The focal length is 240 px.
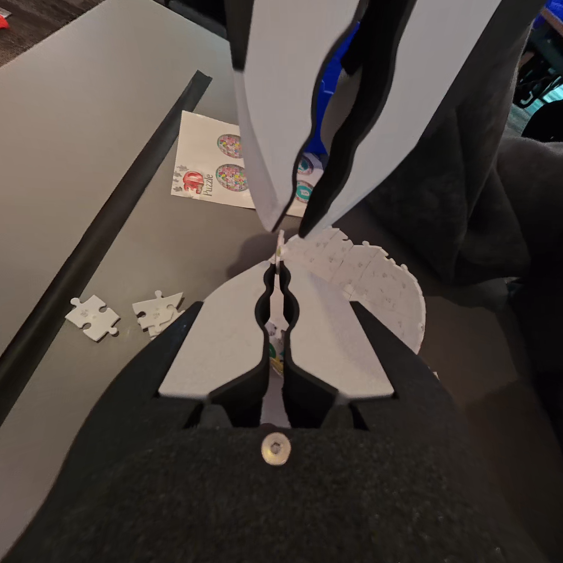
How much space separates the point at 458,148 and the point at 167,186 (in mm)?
283

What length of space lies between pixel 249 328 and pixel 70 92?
379 millimetres

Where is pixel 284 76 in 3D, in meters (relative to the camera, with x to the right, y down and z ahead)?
(0.001, -0.058, 0.068)

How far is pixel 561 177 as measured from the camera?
0.262 m

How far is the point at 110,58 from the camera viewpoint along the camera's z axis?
1.038 ft

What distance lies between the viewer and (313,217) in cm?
10.3

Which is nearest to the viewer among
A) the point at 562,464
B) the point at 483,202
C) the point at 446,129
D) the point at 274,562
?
the point at 274,562

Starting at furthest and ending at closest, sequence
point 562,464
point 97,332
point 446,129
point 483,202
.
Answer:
point 562,464
point 483,202
point 446,129
point 97,332

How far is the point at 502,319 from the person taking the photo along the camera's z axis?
385 mm

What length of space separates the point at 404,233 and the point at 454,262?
2.82 inches

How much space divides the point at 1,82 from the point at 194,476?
1.380ft

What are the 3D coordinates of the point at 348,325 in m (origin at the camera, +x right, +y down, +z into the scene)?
(0.023, 0.016, 0.084)

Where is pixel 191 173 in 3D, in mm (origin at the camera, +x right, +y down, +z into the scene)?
(-108, -128, 287)

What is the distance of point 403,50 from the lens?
69 mm

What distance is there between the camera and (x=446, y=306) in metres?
0.351

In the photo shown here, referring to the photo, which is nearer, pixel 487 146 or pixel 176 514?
pixel 176 514

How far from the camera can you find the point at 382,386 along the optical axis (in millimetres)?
65

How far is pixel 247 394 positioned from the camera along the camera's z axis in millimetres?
70

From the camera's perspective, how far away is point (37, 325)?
180 mm

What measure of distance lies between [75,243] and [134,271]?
0.053 m

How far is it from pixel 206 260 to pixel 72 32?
366mm

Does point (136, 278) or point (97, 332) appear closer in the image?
point (97, 332)

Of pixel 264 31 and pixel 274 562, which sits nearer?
pixel 274 562
